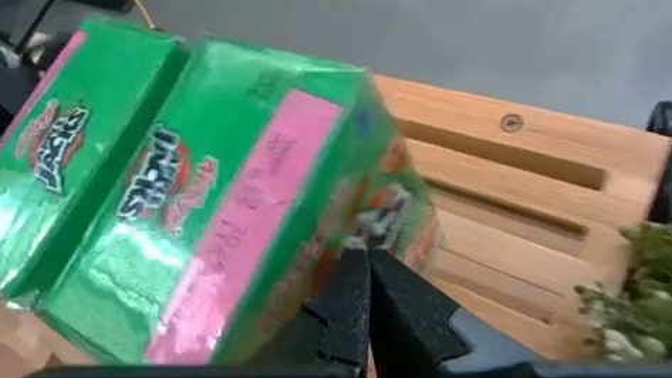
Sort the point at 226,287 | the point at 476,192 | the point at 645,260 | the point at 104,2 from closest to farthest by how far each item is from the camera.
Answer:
the point at 226,287, the point at 645,260, the point at 476,192, the point at 104,2

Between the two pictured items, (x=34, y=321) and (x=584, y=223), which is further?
(x=34, y=321)

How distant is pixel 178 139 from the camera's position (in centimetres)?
9.5

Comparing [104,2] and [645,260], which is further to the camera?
[104,2]

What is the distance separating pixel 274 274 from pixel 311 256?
1.1 cm

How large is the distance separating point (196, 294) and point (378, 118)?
0.168 ft

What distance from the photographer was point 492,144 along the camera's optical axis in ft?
0.657

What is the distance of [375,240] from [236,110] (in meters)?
0.047

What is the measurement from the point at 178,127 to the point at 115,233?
0.083ft

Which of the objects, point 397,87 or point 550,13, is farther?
point 550,13

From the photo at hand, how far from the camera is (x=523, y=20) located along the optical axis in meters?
1.390

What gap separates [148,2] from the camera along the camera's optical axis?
227.7 cm

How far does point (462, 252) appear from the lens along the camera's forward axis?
0.611 ft

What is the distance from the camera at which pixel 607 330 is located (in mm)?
133

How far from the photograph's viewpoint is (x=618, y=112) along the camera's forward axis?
3.863 feet

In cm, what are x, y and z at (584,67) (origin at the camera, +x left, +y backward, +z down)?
(-67.7, -125.8, -33.1)

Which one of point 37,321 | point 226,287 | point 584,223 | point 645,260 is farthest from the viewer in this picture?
point 37,321

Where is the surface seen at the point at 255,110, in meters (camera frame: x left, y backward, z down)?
(0.016, -0.091, -0.016)

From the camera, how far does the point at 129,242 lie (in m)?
0.090

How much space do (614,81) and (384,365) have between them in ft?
4.497

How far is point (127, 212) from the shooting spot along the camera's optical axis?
0.094 metres

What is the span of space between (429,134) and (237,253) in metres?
0.152

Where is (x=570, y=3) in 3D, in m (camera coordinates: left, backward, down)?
(-0.685, -1.348, -0.542)
